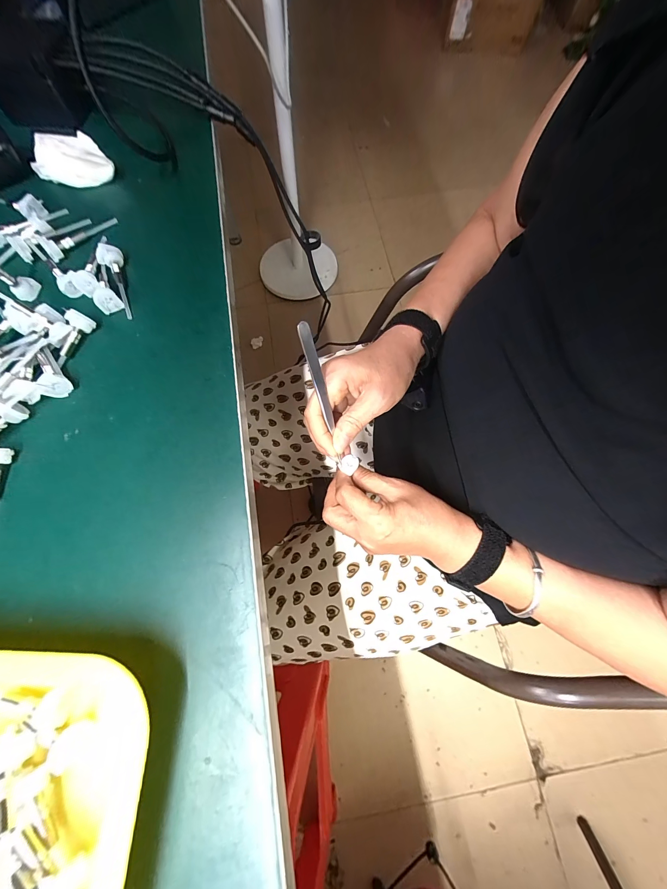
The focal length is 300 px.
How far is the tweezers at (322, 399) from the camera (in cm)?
25.6
